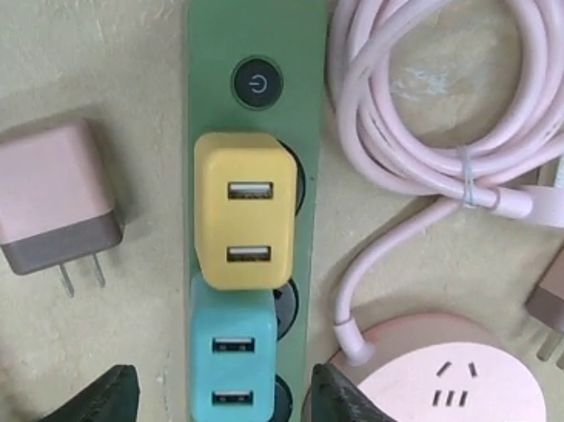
**Sweeping the plug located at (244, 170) farther from the pink charger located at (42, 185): fingers go on which side of the plug, right or left, in the camera view?
[A] left
[B] right**
A

**If the image were displayed upside down on a monitor, which of the pink charger or the green power strip would a viewer see further up the screen?
[A] the pink charger
[B] the green power strip**
A

**In the camera's view, which direction should the gripper travel to get farther from the pink charger, right or left?
[A] left
[B] right**
B

